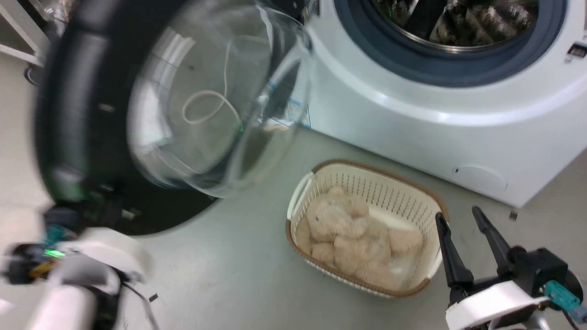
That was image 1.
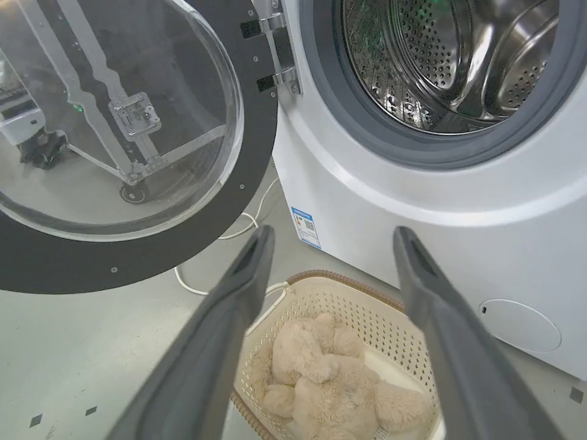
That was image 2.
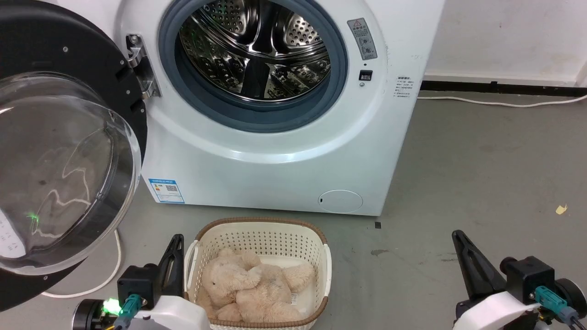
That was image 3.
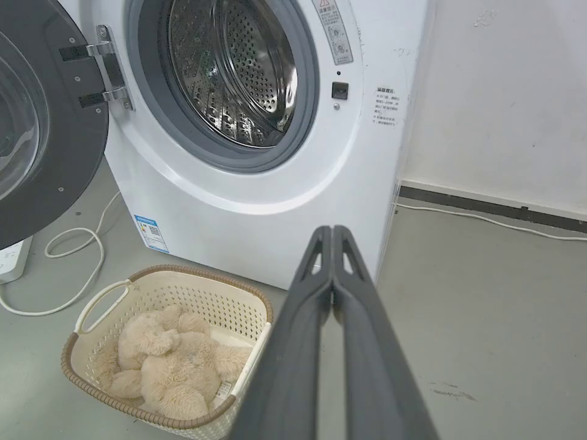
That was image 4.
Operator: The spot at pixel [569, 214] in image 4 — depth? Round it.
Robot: about 32 inches
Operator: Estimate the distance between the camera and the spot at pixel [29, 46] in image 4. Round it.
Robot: about 17 inches
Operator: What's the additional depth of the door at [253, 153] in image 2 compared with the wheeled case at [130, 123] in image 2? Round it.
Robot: about 4 inches
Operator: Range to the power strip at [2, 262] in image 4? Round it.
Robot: about 33 inches
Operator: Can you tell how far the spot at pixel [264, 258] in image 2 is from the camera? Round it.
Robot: about 4 inches
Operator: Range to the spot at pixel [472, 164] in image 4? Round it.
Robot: about 34 inches
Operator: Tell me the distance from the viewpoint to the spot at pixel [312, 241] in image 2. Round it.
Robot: about 29 inches
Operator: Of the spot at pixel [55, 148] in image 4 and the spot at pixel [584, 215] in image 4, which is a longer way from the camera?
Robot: the spot at pixel [584, 215] in image 4
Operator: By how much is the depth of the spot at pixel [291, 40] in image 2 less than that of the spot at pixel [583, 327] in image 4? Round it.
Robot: 6 inches
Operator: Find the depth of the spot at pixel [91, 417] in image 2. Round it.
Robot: about 23 inches
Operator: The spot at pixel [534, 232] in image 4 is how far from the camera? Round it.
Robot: about 33 inches
